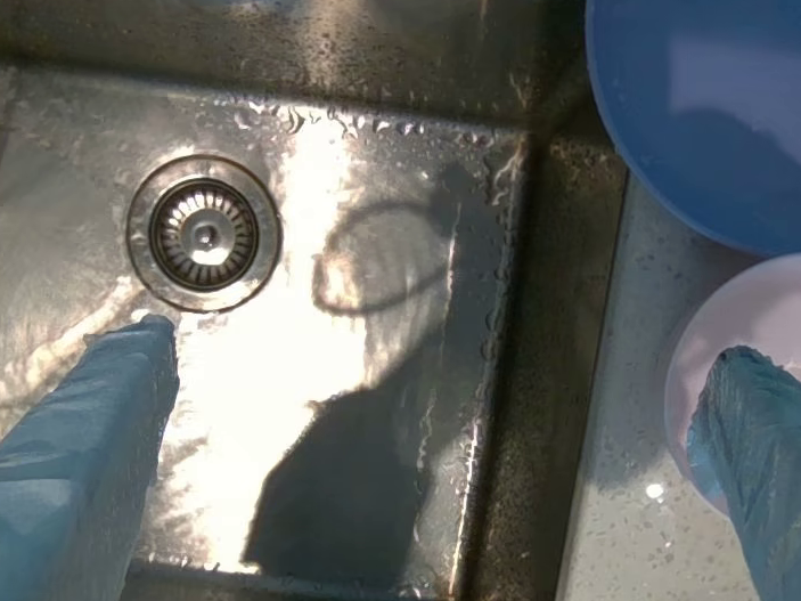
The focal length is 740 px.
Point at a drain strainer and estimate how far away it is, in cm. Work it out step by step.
Position in the image: (203, 230)
Edge pixels: (185, 159), (220, 309)
Span in the image = √((220 − 185)² + (309 − 159)²) = 154 px
Actual span ≈ 11.5 cm
Depth = focal length × actual span / span in the image = 740 × 11.5 / 154 = 55.3 cm
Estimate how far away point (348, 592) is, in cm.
58.2
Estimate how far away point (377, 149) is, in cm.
55.5
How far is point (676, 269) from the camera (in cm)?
34.5
